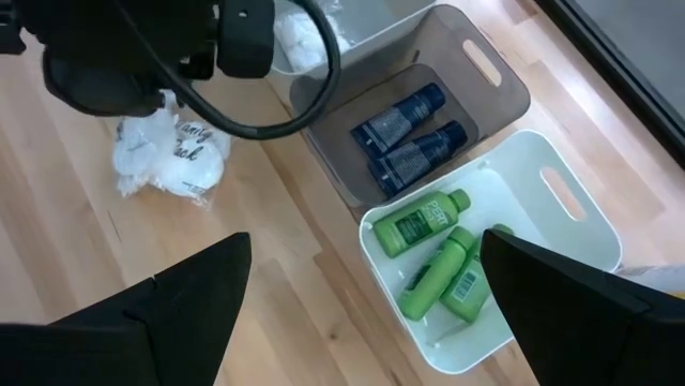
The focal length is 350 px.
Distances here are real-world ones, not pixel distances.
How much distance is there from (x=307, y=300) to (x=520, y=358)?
0.21m

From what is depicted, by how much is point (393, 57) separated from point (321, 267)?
0.24 metres

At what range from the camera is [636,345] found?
0.06 metres

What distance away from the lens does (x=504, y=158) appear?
0.35 metres

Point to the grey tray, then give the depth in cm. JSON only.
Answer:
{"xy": [514, 91], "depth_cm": 33.2}

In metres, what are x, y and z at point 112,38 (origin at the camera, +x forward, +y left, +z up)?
(0.142, 0.094, 0.063)

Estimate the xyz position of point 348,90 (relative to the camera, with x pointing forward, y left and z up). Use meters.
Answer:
(0.386, -0.008, 0.111)

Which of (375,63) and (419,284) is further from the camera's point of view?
(375,63)

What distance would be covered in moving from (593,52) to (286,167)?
40.1cm

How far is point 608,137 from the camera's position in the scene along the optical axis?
16.00 inches

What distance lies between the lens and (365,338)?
33.2 cm

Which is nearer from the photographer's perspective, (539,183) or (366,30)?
(539,183)

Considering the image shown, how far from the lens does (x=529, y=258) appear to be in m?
0.09

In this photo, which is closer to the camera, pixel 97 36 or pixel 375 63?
pixel 97 36

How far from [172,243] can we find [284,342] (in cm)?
14.5

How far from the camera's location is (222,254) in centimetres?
8.9

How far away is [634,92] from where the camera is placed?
407 millimetres

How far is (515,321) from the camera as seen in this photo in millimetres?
98
